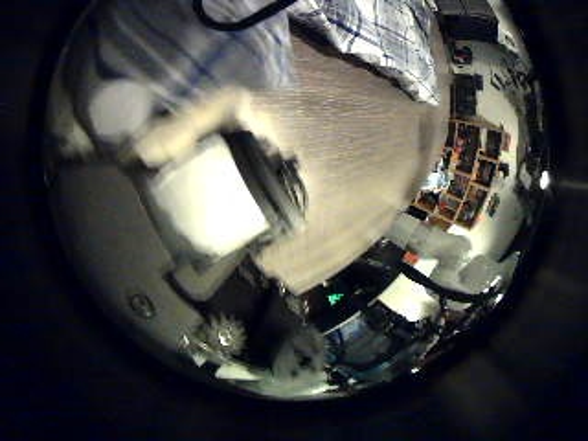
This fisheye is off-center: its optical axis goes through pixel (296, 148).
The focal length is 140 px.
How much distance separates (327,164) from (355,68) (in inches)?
2.81

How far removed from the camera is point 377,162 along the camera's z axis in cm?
12.2

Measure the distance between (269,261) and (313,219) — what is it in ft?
0.162

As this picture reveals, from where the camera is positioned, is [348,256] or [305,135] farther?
[348,256]

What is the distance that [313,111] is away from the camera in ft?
0.256

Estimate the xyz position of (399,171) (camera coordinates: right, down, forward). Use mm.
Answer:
(139, 31, 159)

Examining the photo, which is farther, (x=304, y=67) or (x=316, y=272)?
(x=316, y=272)

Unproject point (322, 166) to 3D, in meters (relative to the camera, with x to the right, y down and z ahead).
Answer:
(0.017, 0.011, 0.090)

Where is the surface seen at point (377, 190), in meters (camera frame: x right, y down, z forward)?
(0.089, 0.046, 0.136)

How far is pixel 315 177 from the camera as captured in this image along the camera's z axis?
89 millimetres

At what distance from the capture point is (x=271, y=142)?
0.070m

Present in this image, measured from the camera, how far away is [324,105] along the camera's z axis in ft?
0.264

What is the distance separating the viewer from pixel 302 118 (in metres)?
0.076

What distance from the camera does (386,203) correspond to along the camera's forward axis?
6.36 inches

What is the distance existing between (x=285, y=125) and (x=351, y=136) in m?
0.053

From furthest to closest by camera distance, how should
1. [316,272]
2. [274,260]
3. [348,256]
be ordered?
[348,256]
[316,272]
[274,260]

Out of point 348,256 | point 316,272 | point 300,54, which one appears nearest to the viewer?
point 300,54

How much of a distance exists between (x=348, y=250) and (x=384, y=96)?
182mm

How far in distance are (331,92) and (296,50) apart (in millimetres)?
32

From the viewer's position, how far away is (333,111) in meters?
0.085

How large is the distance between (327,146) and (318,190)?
0.031m

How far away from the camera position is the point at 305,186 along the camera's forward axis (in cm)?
8.7

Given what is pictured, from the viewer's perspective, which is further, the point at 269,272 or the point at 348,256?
the point at 348,256
